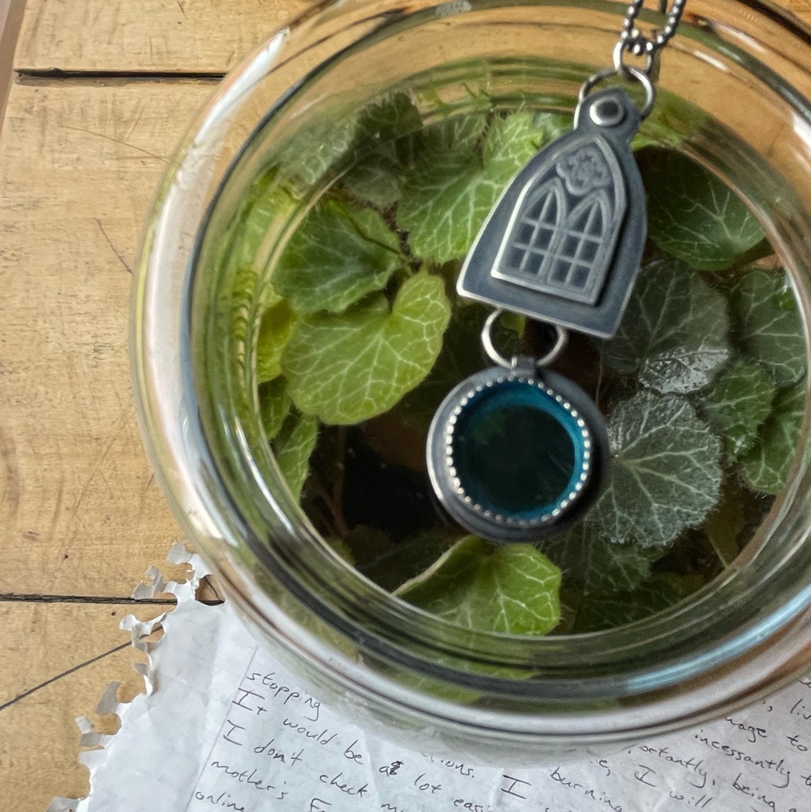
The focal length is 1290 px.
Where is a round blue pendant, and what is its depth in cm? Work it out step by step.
Location: (517, 454)
Edges: (429, 467), (606, 439)
Size in pixels = √((606 − 429)² + (467 − 439)²) = 179 px
True size ≈ 2.2 cm
Depth = focal length × true size ÷ size in pixels = 1290 × 2.2 ÷ 179 = 15.9 cm
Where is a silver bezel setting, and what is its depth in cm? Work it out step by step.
Location: (454, 482)
Edges: (469, 529), (544, 372)
Size in pixels = √((544 − 469)² + (529 − 372)²) = 174 px
True size ≈ 2.1 cm
Depth = focal length × true size ÷ size in pixels = 1290 × 2.1 ÷ 174 = 15.6 cm
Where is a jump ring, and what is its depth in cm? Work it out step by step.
Location: (508, 362)
Edges: (481, 340), (563, 349)
Size in pixels = √((563 − 481)² + (349 − 340)²) = 82 px
True size ≈ 1.0 cm
Depth = focal length × true size ÷ size in pixels = 1290 × 1.0 ÷ 82 = 15.7 cm
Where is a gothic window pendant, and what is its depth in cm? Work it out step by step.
Location: (563, 282)
Edges: (492, 539), (602, 91)
Size in pixels = √((602 − 492)² + (539 − 91)²) = 461 px
True size ≈ 5.4 cm
Depth = focal length × true size ÷ size in pixels = 1290 × 5.4 ÷ 461 = 15.1 cm
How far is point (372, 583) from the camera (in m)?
0.16
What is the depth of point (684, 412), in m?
0.16
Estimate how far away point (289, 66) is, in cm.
16.6
